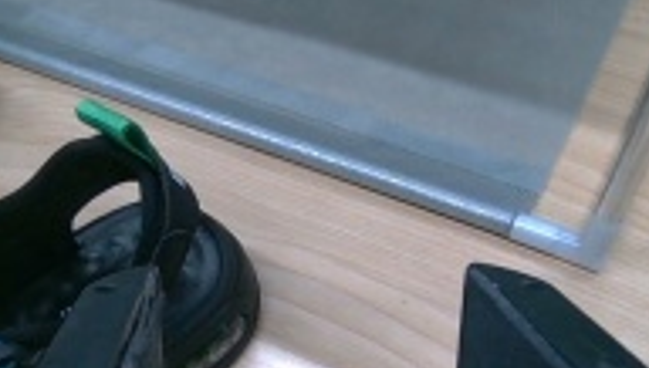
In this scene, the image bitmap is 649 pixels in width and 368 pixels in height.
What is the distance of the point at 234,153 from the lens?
1.091ft

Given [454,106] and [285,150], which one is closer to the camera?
[285,150]

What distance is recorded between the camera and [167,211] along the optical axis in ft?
0.68

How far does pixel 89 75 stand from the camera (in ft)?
1.18

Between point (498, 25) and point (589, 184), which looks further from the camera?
point (498, 25)

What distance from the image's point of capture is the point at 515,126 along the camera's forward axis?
1.116ft

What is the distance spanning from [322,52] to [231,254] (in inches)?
6.10

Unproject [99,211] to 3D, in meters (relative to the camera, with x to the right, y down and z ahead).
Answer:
(-0.096, 0.011, 0.307)

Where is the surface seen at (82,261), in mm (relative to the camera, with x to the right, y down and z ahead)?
(-85, 27, 251)

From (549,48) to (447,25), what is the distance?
0.166 ft

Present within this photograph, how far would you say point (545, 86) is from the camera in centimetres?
35.9

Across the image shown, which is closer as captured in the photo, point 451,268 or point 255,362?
point 255,362

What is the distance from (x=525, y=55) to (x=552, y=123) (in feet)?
0.15

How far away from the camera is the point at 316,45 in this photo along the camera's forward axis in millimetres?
382

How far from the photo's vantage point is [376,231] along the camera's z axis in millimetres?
300

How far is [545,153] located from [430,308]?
0.319ft

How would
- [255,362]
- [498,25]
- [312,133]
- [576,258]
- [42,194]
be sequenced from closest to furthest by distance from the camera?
1. [42,194]
2. [255,362]
3. [576,258]
4. [312,133]
5. [498,25]

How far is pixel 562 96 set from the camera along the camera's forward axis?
0.35 meters

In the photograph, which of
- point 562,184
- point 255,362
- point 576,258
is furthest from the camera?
point 562,184

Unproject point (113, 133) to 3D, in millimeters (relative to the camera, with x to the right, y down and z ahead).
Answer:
(-57, -14, 196)

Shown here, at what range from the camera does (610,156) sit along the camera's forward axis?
32.8cm

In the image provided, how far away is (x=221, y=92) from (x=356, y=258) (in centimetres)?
11.7
